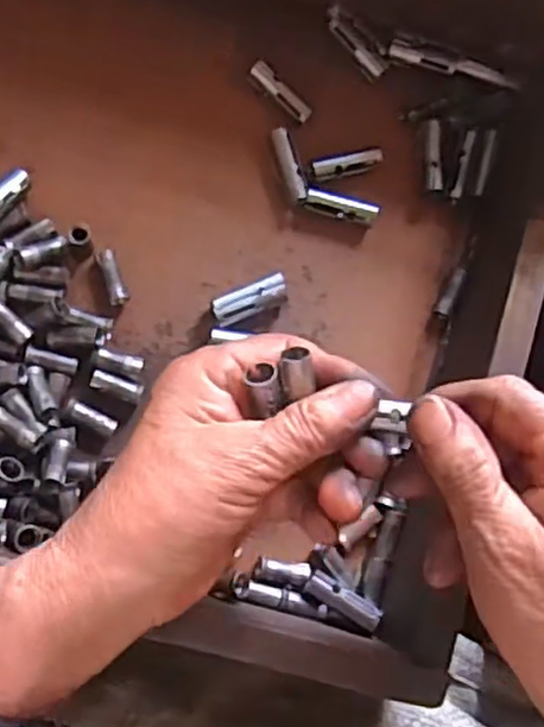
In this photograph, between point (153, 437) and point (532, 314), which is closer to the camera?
point (153, 437)

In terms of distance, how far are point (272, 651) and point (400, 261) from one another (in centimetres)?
20.2

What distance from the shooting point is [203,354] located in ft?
0.93

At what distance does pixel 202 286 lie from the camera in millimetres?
380

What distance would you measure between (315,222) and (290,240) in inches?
0.62

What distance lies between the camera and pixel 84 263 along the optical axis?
36.9 cm

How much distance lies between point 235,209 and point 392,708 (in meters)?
0.26

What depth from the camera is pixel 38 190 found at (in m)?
0.37

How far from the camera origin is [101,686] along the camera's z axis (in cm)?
35.0

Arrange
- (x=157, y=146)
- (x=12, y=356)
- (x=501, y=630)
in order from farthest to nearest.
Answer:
(x=157, y=146) > (x=12, y=356) > (x=501, y=630)

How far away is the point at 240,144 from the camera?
1.290 ft

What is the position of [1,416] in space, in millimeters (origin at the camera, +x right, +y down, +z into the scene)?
(-118, 23, 332)

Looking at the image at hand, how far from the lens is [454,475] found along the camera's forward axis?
0.26m

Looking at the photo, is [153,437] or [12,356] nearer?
[153,437]

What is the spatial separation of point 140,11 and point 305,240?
0.467ft

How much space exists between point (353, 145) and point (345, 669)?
247 mm

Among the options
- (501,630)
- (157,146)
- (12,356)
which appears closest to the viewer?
(501,630)

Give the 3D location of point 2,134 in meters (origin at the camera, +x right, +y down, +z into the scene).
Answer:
(-0.130, -0.110, 0.371)

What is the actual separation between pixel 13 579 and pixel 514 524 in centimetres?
16.6

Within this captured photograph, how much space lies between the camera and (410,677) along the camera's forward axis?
1.078 feet

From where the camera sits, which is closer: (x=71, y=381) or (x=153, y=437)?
(x=153, y=437)

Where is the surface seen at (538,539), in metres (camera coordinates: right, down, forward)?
(0.087, 0.057, 0.254)

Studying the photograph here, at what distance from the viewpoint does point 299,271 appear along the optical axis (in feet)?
1.27
